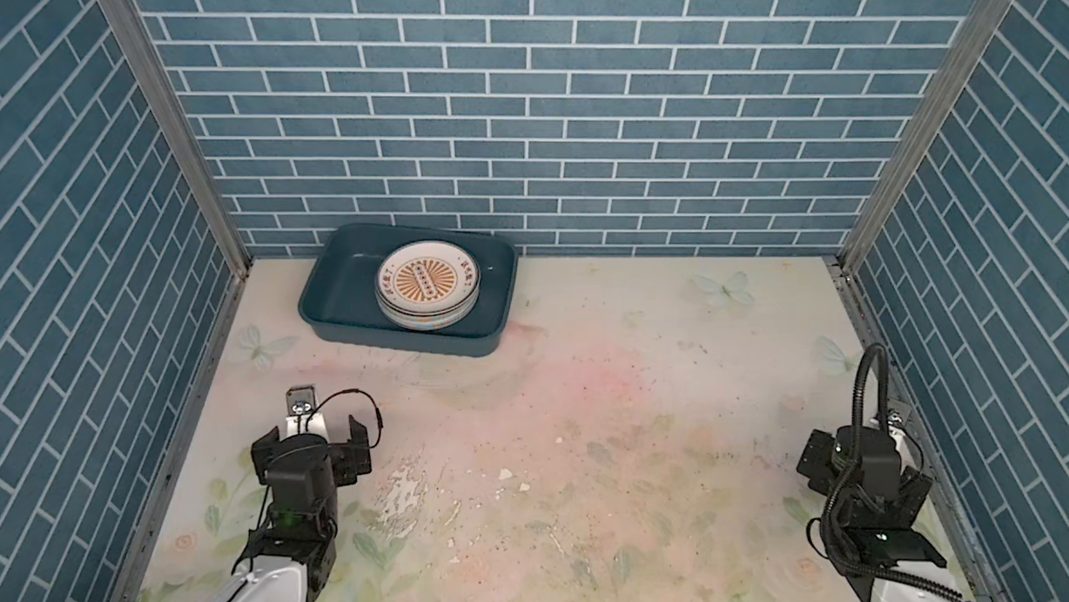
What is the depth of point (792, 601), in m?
0.842
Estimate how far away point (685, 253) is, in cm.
130.0
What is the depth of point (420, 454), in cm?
98.2
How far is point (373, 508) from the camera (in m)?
0.923
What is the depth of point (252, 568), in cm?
60.0
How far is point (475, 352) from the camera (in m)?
1.094
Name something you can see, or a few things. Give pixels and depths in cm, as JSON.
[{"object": "orange sunburst plate", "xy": [424, 284], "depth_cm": 113.0}, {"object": "teal plastic bin", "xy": [341, 310], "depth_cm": 116.3}]
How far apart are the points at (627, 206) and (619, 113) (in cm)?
19.9
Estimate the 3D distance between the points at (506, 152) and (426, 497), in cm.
58.2
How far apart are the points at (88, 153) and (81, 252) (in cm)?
13.4
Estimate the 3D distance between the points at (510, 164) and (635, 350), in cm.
39.2
